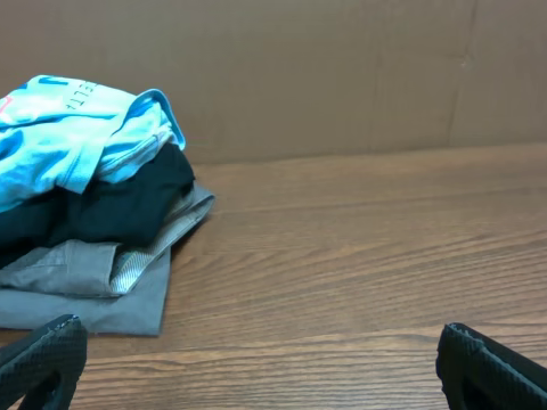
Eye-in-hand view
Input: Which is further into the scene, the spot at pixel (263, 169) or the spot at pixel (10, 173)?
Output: the spot at pixel (263, 169)
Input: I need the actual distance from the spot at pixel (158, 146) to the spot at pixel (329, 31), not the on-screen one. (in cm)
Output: 32.0 centimetres
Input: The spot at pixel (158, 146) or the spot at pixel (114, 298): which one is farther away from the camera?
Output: the spot at pixel (158, 146)
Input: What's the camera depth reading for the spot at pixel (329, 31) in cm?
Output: 54.0 centimetres
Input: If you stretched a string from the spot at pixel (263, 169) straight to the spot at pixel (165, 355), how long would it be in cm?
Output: 35.9 centimetres
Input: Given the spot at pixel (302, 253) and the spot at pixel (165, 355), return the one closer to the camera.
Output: the spot at pixel (165, 355)
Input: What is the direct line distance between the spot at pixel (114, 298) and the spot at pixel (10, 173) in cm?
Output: 12.8 centimetres
